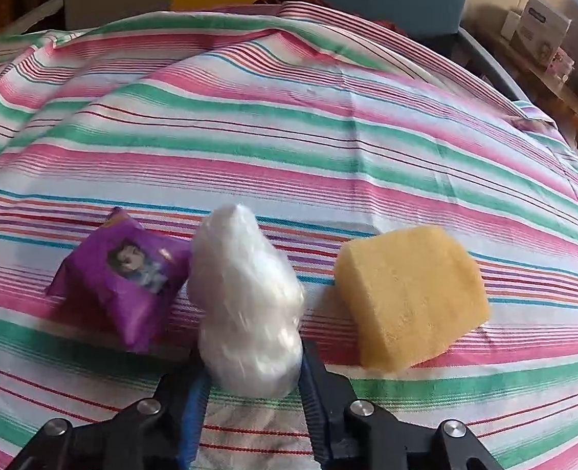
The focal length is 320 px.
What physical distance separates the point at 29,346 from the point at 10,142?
175mm

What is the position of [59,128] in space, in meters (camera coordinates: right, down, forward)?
(-0.153, -0.078, 0.164)

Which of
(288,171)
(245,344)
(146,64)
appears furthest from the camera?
(146,64)

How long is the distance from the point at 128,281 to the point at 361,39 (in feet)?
1.03

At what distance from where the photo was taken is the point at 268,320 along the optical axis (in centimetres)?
9.1

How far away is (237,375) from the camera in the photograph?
0.09 m

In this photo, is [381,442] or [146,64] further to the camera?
[146,64]

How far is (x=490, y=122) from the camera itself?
0.967ft

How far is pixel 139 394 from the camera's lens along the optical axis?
0.10 metres

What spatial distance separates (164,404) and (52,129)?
0.665 ft

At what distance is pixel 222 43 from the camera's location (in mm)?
248

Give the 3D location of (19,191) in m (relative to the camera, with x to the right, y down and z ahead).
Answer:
(-0.164, -0.032, 0.140)

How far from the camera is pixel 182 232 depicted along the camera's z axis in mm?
149

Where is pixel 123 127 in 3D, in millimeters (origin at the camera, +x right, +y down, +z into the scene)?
(-109, -75, 182)

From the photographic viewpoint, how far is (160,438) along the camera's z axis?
6.0cm

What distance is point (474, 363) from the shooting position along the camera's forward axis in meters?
0.14

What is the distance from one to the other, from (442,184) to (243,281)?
181 mm

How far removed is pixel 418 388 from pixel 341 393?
0.07 m

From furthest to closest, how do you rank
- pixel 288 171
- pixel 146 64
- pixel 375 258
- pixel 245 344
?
pixel 146 64
pixel 288 171
pixel 375 258
pixel 245 344

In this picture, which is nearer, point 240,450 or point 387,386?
point 240,450

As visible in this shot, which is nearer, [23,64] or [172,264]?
[172,264]

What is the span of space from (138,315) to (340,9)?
0.81 metres

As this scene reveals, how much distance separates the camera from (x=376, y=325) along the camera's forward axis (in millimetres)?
105
